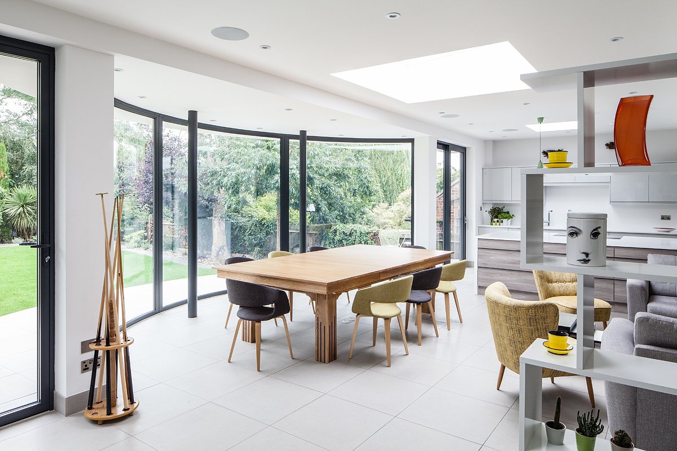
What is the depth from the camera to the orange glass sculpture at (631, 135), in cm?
168.3
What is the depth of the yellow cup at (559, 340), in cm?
186.7
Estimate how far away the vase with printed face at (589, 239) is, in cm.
174.2
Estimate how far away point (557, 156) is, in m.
1.827
